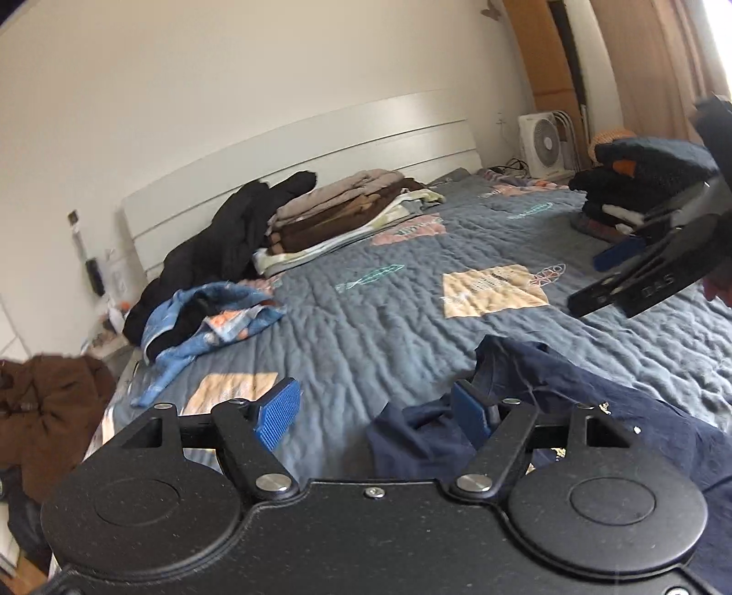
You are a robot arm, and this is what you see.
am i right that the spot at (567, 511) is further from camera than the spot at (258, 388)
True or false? False
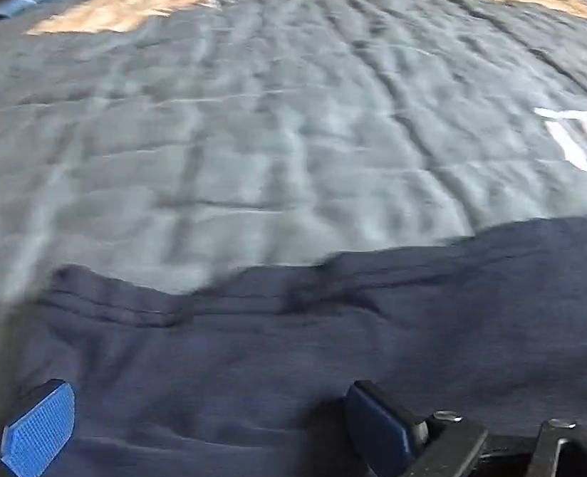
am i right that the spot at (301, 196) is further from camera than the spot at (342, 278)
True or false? True
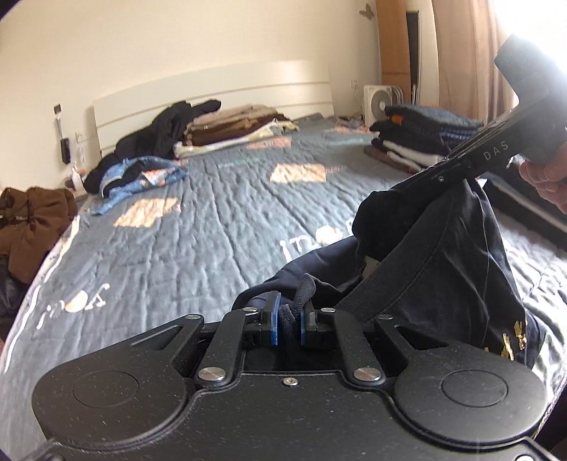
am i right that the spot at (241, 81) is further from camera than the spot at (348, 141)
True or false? True
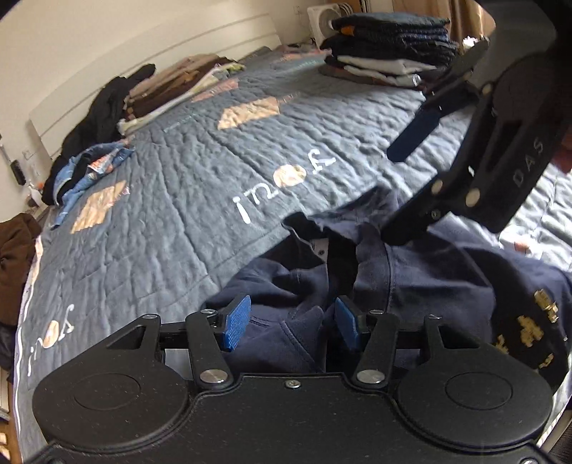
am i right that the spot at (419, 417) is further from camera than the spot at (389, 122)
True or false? False
